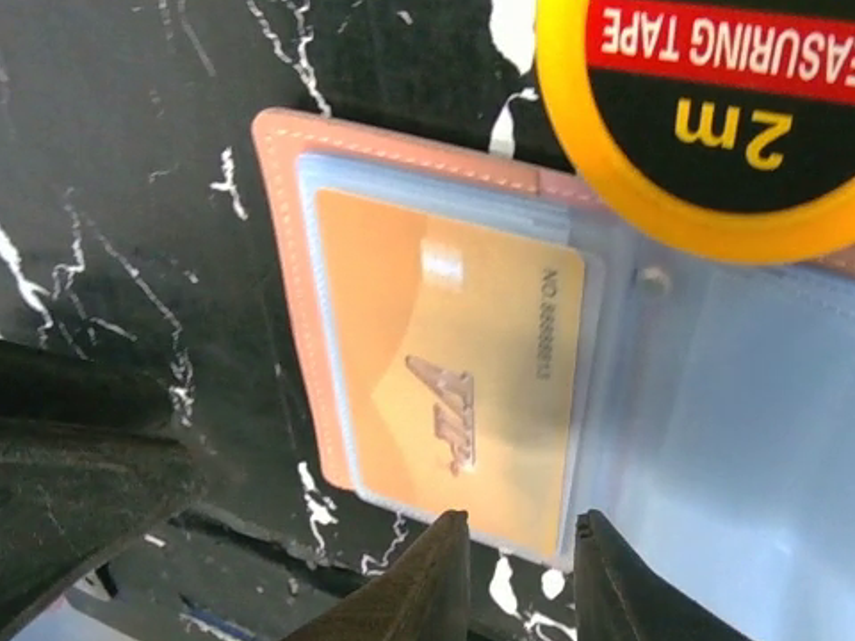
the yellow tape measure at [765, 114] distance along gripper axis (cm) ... 0.7
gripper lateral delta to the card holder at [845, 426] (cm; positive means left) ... -5.6
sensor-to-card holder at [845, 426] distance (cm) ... 13.2
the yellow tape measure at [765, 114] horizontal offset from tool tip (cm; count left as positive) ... -3.1
